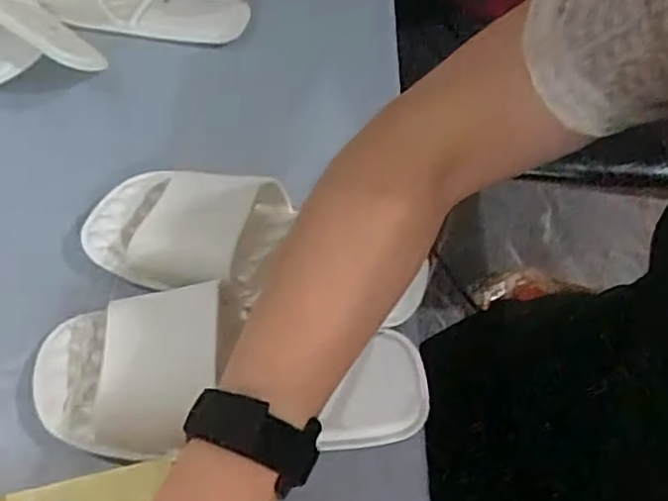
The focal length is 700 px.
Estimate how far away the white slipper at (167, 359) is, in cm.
40.4
